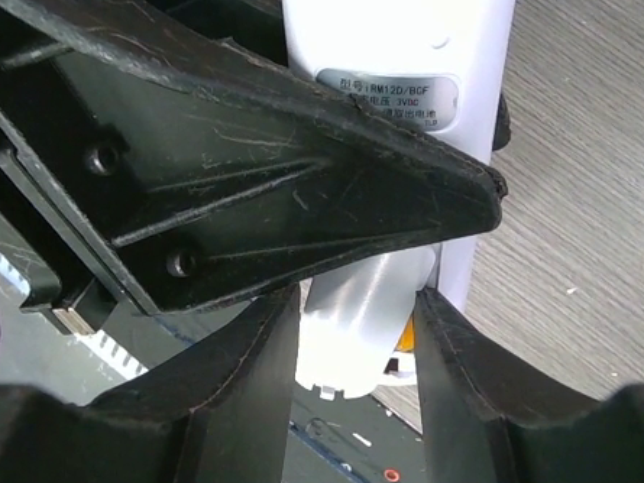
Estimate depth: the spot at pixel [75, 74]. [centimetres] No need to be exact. 11
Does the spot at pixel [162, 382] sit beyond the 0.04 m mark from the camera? Yes
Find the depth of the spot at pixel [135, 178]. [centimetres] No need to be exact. 12
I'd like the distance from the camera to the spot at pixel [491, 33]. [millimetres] 101
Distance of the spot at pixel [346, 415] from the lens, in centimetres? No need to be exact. 35
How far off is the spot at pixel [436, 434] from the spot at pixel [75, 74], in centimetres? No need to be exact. 9
